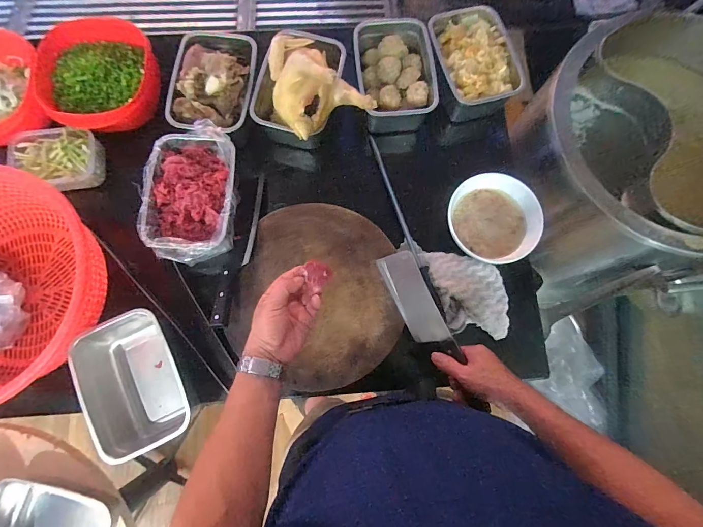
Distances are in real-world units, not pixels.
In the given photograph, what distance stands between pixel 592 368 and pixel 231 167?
1207 mm

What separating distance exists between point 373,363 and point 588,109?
0.634 m

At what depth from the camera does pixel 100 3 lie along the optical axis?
1640mm

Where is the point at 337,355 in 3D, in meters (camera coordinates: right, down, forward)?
(-0.024, 0.160, 0.605)

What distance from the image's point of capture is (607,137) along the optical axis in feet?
2.250

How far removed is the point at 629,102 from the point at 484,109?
0.833 ft

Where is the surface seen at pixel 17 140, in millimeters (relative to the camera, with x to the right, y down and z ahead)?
(-609, -223, 638)

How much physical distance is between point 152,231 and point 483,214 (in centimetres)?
60.0

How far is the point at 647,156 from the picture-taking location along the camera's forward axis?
2.110 ft

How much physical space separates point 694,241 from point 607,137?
243 mm

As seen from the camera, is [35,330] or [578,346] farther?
[578,346]

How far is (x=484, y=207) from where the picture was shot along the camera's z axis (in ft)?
2.202

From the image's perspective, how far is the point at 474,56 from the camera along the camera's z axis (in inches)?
26.45

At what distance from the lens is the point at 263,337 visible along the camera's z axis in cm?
45.1

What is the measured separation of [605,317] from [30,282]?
4.870 feet

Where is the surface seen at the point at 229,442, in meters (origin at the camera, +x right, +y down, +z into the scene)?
(-0.134, 0.198, 0.383)

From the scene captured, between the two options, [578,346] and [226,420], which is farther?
[578,346]

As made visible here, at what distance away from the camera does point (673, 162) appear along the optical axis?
2.679 ft

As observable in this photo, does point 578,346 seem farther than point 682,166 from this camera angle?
Yes

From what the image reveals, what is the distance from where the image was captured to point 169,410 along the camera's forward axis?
64.0cm

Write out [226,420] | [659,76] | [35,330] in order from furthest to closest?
[659,76] > [35,330] > [226,420]

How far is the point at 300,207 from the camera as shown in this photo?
64.5cm

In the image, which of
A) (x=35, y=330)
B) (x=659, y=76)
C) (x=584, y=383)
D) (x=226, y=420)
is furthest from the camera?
(x=584, y=383)
